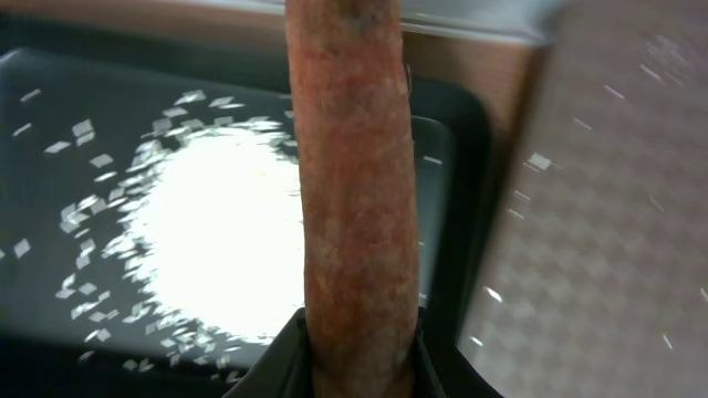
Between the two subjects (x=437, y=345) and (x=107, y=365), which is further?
(x=107, y=365)

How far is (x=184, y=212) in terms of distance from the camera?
19.7cm

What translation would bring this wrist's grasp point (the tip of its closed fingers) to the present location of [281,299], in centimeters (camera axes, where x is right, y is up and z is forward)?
(-4.1, -2.2, 10.7)

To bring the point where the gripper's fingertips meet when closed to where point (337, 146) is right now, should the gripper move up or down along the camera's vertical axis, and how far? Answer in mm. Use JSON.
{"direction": "up", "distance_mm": 44}

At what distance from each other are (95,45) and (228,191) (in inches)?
4.08

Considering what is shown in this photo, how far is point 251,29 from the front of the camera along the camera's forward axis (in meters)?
0.194

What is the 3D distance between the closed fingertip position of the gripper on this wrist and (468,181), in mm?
125

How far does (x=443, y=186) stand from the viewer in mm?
201

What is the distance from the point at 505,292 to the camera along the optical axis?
0.207 metres

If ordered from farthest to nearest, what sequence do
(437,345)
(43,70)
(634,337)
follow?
(634,337), (43,70), (437,345)

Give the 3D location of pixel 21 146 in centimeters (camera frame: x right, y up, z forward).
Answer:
(-18.1, 2.9, 19.3)

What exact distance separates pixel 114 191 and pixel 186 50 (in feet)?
0.285

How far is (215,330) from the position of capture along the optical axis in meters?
0.203

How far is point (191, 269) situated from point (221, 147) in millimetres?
70

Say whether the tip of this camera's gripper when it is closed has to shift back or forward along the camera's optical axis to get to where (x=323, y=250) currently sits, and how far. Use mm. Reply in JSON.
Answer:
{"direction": "back", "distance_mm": 21}

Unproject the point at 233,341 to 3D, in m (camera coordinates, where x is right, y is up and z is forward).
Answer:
(-0.070, -0.081, 0.204)

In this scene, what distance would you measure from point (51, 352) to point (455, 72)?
0.276m

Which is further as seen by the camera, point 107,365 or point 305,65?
point 107,365

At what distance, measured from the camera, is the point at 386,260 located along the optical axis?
2.94 inches

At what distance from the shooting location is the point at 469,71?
198 millimetres

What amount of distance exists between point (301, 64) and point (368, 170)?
0.085ft

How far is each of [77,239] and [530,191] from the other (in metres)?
0.255

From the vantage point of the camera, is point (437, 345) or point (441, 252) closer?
point (437, 345)

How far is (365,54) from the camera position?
0.071 metres

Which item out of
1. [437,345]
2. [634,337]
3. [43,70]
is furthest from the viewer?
[634,337]

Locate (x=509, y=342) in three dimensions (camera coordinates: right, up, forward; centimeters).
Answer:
(9.0, -8.4, 21.0)

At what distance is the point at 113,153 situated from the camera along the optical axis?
0.194 m
